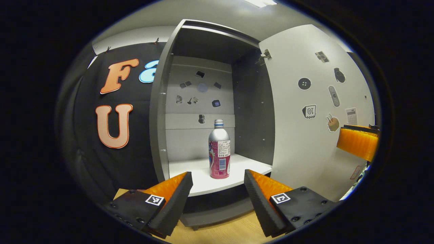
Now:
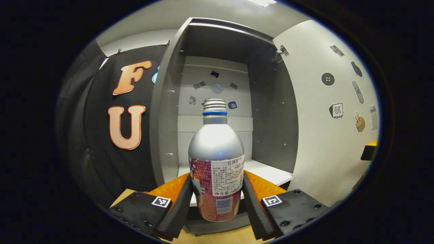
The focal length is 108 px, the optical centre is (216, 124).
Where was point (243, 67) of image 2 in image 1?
[227, 67]
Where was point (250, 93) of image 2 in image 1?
[232, 92]
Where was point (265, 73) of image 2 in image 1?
[248, 74]
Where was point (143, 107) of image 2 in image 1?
[130, 106]
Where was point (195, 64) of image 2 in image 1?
[182, 64]
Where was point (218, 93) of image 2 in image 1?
[203, 92]
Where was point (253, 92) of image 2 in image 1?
[236, 91]
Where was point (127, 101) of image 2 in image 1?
[114, 100]
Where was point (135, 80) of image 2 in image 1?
[122, 78]
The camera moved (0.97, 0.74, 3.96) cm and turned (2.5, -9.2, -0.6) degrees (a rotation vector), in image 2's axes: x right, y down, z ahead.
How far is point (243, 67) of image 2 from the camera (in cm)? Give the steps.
Match in image 1: (227, 67)
Lens distortion: too large to triangulate
Estimated depth ≈ 54.3 cm
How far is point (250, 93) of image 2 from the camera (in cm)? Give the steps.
Match in image 1: (232, 92)
Lens distortion: too large to triangulate
Estimated depth ≈ 53.3 cm
